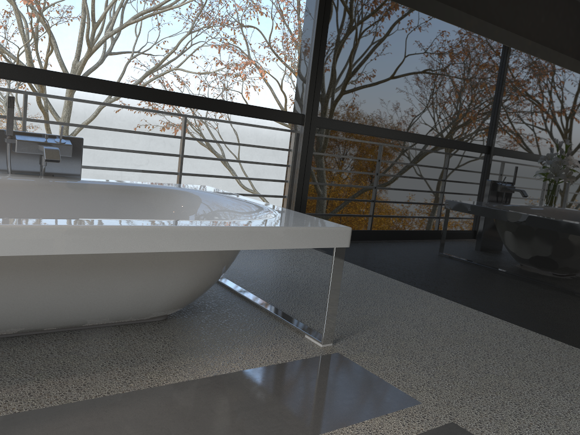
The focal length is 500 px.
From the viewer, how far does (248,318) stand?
7.58 ft

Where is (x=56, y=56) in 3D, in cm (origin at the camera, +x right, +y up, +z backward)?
(-694, 463, -1496)

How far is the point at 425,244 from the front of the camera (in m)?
3.19

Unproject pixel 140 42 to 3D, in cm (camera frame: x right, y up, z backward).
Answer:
(-149, 170, -501)

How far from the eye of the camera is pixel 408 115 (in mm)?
3335

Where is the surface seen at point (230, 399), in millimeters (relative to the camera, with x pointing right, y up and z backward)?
(-186, -582, -1566)

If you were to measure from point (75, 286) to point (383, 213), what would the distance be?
227 cm

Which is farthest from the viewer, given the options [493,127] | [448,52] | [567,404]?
[448,52]

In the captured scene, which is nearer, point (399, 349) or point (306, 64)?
point (399, 349)

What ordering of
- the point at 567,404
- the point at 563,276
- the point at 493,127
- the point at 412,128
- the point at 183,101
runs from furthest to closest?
the point at 183,101, the point at 412,128, the point at 493,127, the point at 563,276, the point at 567,404

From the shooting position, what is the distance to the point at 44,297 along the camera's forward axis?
1682 millimetres

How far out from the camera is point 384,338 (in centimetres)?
225

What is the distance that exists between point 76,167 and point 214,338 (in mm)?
1312

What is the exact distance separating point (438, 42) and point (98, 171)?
10.6 feet

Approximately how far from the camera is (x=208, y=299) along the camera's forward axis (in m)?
2.51

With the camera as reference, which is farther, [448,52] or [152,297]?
[448,52]

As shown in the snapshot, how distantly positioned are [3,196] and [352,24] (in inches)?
106

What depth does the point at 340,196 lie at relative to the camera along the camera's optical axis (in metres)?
3.87

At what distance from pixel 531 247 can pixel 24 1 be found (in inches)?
447

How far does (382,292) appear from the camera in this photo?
303 centimetres

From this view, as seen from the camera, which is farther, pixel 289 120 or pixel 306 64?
pixel 306 64

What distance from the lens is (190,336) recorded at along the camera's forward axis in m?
2.02

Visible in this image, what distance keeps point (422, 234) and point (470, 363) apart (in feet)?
4.06
